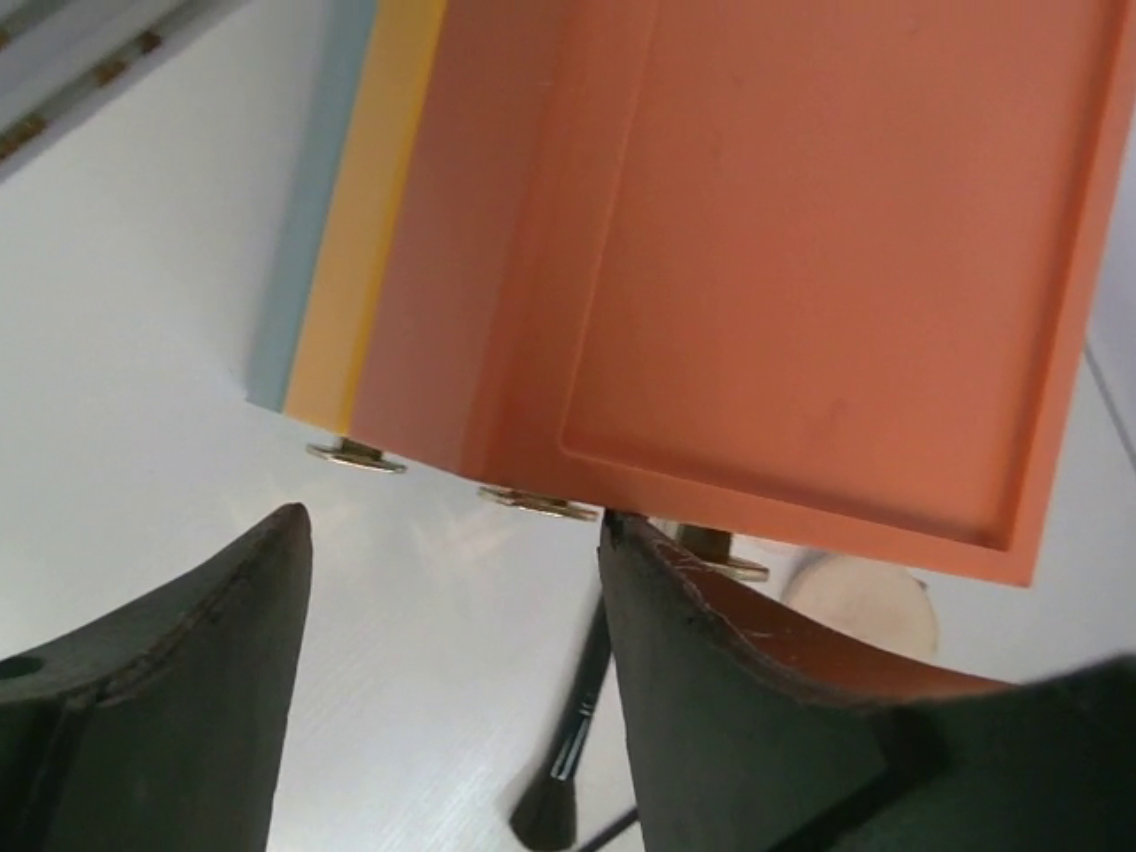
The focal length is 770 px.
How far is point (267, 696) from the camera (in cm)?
11.4
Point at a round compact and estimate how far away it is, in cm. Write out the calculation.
Position in the image: (852, 593)
Opposite edges: (795, 575), (936, 622)
Size in pixels = sqrt((936 - 795)^2 + (622 - 575)^2) = 149 px
Physical size: about 8.5 cm
Depth = focal length * physical size / size in pixels = 770 * 8.5 / 149 = 43.9 cm
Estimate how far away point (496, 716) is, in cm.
38.6
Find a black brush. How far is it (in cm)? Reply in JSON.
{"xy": [544, 820], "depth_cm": 39.3}
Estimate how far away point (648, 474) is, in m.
0.141
